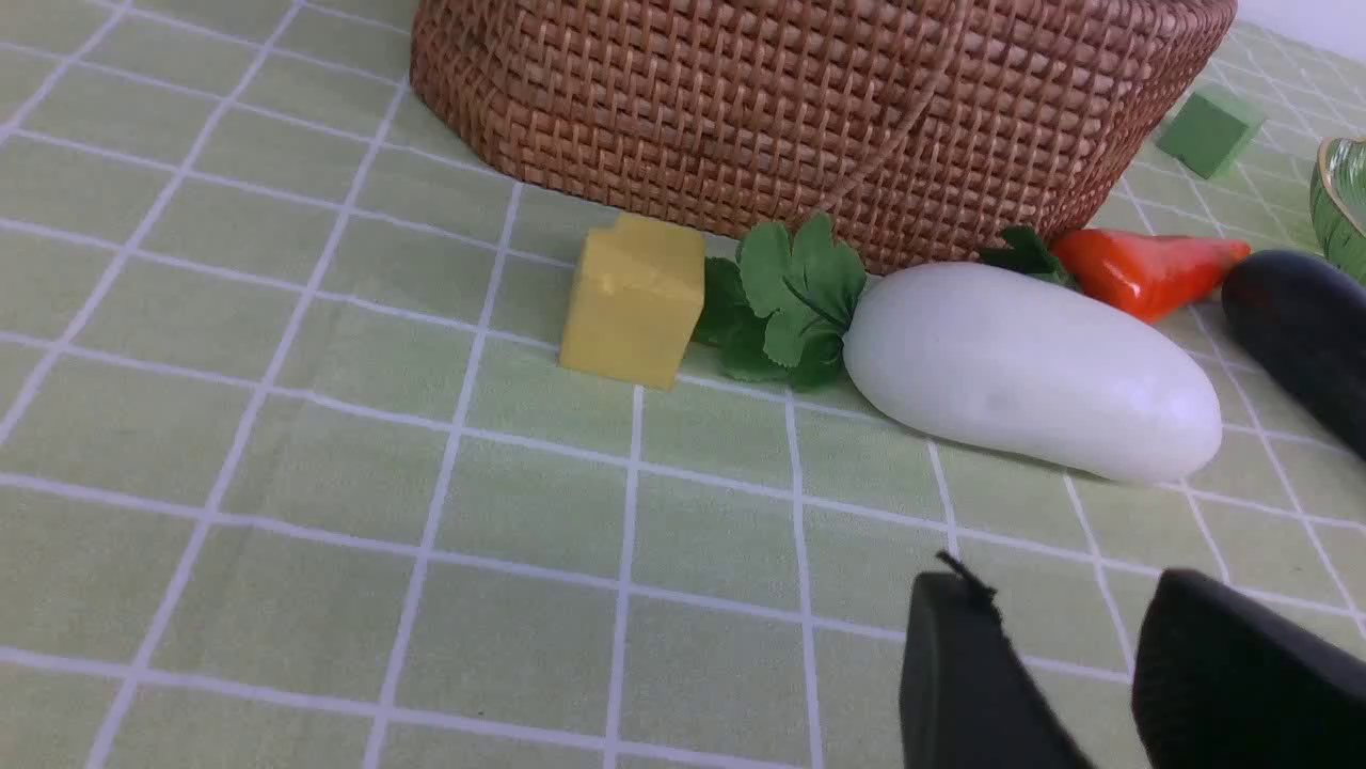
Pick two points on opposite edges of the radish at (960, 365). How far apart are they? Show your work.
Physical size ≈ 5.2 cm
Opposite edges: (940, 435), (989, 267)
Apparent size = √((989 − 940)² + (435 − 267)²) = 175 px
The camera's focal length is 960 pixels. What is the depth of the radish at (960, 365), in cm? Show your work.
Depth = focal length × physical size ÷ apparent size = 960 × 5.2 ÷ 175 = 28.5 cm
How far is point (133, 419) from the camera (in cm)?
21.2
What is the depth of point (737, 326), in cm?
28.3
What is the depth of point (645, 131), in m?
0.305
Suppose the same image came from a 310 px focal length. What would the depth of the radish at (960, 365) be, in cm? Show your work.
Depth = focal length × physical size ÷ apparent size = 310 × 5.2 ÷ 175 = 9.2 cm
